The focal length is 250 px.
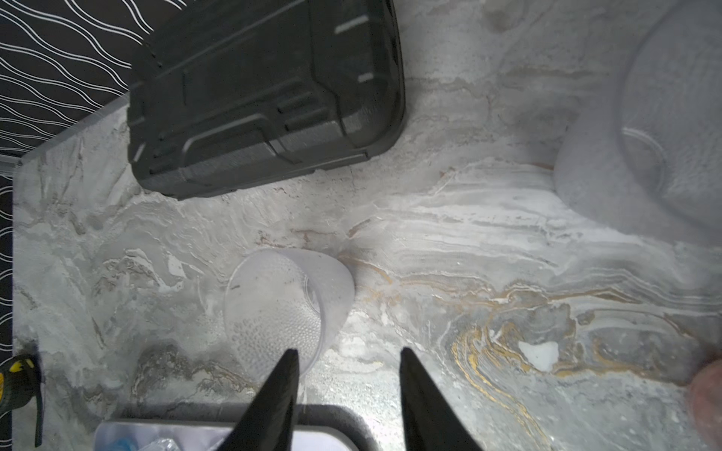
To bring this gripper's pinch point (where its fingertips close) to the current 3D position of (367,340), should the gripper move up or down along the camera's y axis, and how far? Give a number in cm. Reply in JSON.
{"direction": "down", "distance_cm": 4.0}

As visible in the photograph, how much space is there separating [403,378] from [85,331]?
490mm

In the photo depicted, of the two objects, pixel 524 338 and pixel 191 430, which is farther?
pixel 191 430

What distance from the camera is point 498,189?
17.5 centimetres

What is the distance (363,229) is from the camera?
0.693 ft

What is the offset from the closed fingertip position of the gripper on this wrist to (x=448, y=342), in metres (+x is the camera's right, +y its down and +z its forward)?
(0.070, 0.031, 0.087)

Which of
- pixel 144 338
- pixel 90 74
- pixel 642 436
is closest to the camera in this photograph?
pixel 642 436

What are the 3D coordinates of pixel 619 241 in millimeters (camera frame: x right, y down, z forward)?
(159, 11, 149)

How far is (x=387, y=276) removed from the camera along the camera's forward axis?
0.20 metres

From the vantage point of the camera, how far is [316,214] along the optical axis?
229 mm

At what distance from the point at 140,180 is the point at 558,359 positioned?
342 mm

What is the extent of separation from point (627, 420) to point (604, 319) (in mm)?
52

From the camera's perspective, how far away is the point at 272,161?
0.18 metres

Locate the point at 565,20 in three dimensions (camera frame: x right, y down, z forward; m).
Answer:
(0.141, -0.122, 0.165)

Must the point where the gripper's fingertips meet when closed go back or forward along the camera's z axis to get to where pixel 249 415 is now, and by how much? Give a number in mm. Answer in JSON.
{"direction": "back", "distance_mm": 30}

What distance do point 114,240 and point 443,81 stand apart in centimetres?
44.0

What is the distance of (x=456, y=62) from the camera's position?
0.19 metres

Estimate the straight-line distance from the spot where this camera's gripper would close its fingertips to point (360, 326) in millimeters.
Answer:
117

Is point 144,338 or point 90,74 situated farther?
point 90,74

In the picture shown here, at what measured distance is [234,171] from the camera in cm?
19.6

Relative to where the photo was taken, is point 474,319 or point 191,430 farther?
point 191,430

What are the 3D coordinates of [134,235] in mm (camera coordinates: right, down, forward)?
(-280, 18, 329)

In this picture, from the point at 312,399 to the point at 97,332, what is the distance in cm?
34.2

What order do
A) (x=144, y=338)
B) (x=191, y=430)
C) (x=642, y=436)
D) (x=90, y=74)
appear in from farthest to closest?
(x=90, y=74), (x=144, y=338), (x=191, y=430), (x=642, y=436)

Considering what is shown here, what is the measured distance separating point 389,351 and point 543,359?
10.1 cm

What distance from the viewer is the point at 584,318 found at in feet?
0.51

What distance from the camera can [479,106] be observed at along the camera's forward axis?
18.2 cm
